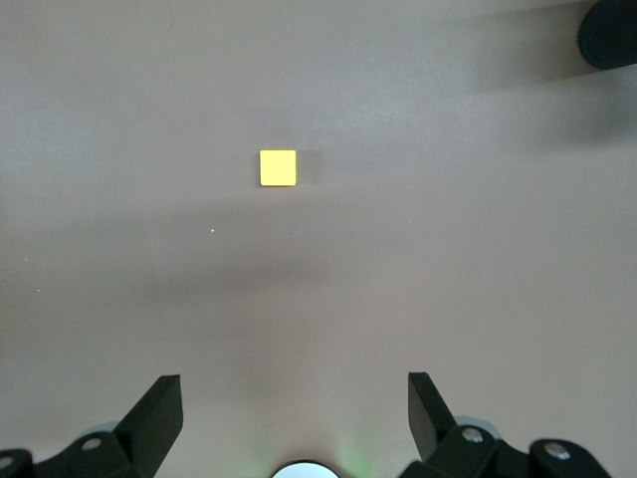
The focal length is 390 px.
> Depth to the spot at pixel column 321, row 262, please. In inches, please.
Approx. 24.5 inches.
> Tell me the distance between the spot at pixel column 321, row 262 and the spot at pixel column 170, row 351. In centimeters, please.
Approx. 30.5 centimeters.
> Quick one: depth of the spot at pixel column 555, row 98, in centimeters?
Approx. 56.3 centimeters.
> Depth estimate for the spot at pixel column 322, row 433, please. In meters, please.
Approx. 0.697 meters.
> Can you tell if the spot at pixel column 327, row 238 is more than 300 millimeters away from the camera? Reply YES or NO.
YES.
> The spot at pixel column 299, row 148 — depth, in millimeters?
Approx. 582 millimeters.
